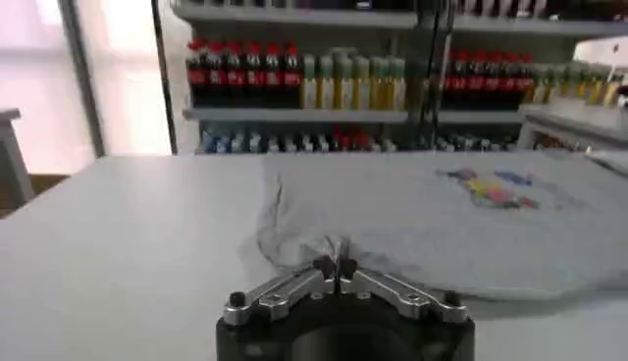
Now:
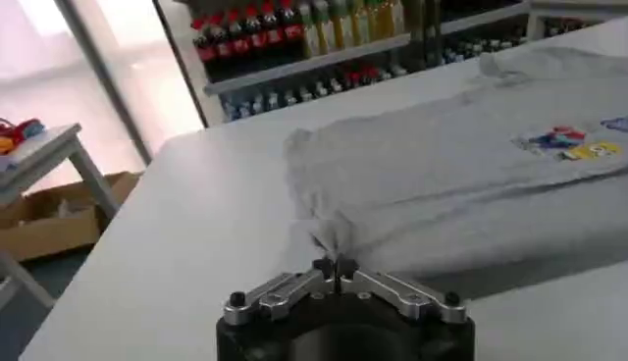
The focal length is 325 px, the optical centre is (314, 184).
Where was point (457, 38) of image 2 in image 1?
[452, 129]
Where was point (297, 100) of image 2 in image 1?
[280, 149]
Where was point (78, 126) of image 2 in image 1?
[17, 112]
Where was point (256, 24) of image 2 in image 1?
[256, 61]
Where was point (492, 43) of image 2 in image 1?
[482, 142]
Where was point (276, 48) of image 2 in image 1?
[271, 91]
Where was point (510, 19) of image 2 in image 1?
[504, 124]
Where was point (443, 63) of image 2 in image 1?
[434, 148]
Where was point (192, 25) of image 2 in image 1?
[190, 46]
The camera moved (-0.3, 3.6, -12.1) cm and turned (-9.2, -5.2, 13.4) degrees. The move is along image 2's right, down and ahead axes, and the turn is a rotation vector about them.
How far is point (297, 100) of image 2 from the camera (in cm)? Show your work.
In image 1: (280, 149)
Lens distortion: small
Corrected for the turn = (280, 149) rotated by (9.2, 5.2, -13.4) degrees = (295, 101)
Disparity in x = 295 - 297 = -2 px, too small to triangulate
Estimated depth ~ 148.1 cm
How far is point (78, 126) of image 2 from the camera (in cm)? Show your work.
In image 1: (17, 112)
Lens distortion: small
Corrected for the turn = (17, 112) rotated by (9.2, 5.2, -13.4) degrees = (45, 129)
Disparity in x = 45 - 78 = -33 px
Pixels from centre = 45 - 314 = -269 px
Depth = (focal length * move right - pixels from centre * move ahead) / disparity = (325 * (-0.3) - (-269) * (-12.1)) / (-33) = (-97.5 - 3254.9) / (-33) = -3352.4 / (-33) = 101.6 cm
